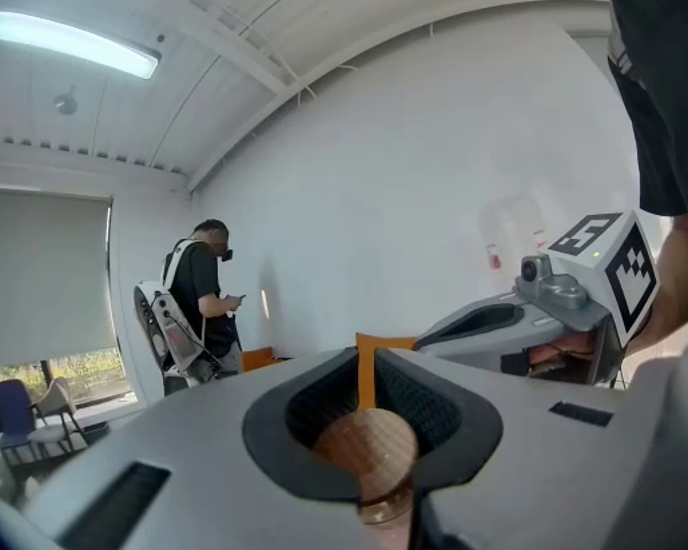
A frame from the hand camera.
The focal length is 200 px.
Which is the far one, point (490, 317) or point (311, 274)?
A) point (311, 274)
B) point (490, 317)
A
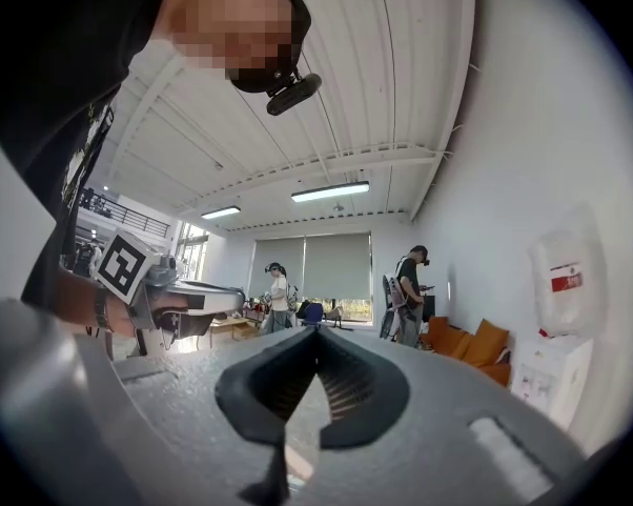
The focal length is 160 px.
Which is the far one, point (445, 258) or point (317, 243)?
A) point (445, 258)
B) point (317, 243)
B
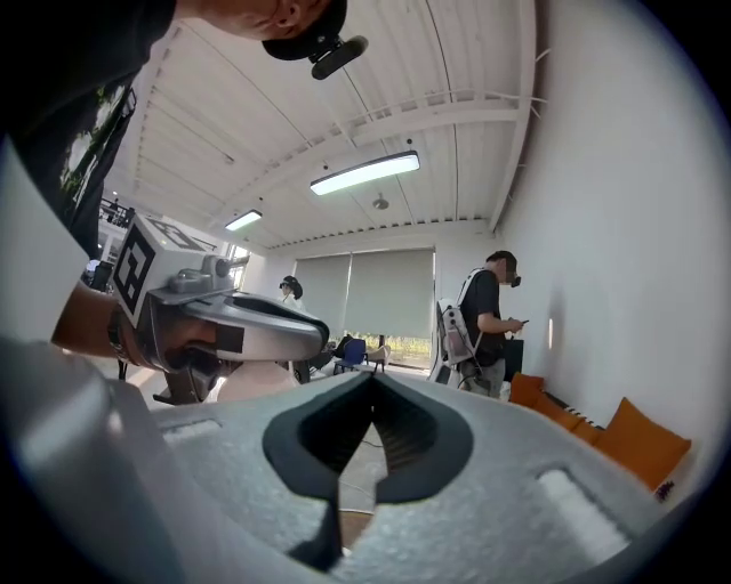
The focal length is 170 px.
Which is the far one, point (503, 203) or point (308, 207)?
A) point (503, 203)
B) point (308, 207)
B
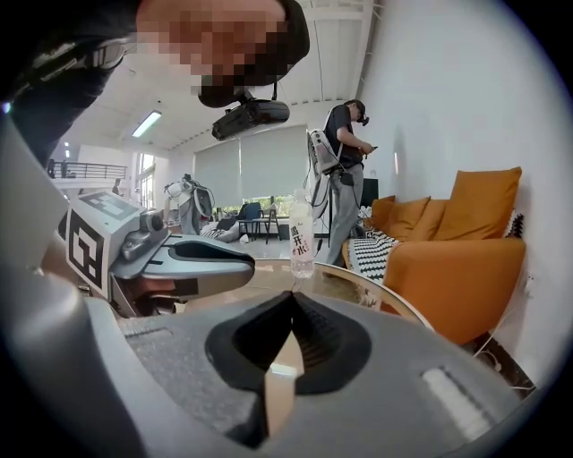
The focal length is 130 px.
Which is the far one, point (258, 169) or point (207, 254)?
A) point (258, 169)
B) point (207, 254)
A
